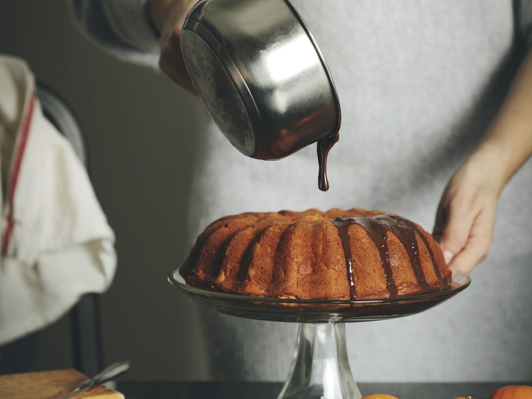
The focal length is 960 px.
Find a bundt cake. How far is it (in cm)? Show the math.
Location: (316, 255)
Edge pixels: (189, 255), (442, 257)
Apparent size = sqrt((442 - 189)**2 + (257 - 255)**2) = 253 px
Physical size ~ 23.8 cm
Depth = focal length * physical size / apparent size = 960 * 23.8 / 253 = 90.3 cm
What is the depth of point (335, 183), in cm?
128.0
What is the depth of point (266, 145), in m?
0.800
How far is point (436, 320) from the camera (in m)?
1.302
